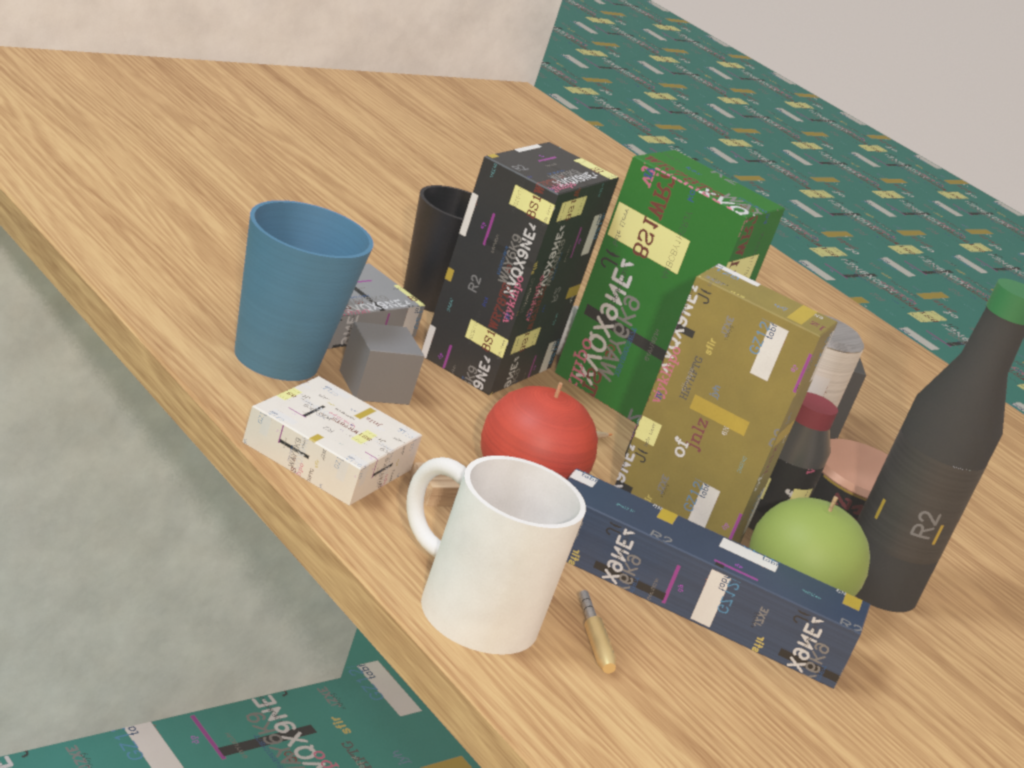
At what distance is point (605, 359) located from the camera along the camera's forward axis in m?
1.242

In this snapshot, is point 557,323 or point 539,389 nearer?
point 539,389

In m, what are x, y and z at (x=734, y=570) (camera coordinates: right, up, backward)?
(0.135, -0.113, -1.000)

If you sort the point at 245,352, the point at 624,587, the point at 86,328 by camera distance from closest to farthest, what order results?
the point at 624,587 → the point at 245,352 → the point at 86,328

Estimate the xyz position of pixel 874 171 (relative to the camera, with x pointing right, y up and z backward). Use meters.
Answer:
(1.265, 0.741, -5.749)

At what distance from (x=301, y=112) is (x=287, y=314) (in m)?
0.573

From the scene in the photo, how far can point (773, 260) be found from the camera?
1.668 metres

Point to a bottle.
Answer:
(940,457)

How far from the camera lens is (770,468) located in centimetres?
108.4

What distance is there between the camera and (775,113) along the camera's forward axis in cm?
604.1

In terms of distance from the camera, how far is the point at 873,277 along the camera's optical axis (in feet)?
15.467

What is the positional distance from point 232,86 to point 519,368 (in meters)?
0.566

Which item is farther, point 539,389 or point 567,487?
point 539,389

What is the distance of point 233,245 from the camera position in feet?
4.258

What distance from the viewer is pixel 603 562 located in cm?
102.3

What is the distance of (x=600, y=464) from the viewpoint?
3.816 feet

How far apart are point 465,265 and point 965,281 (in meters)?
4.020

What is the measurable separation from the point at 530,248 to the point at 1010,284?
32.5 cm
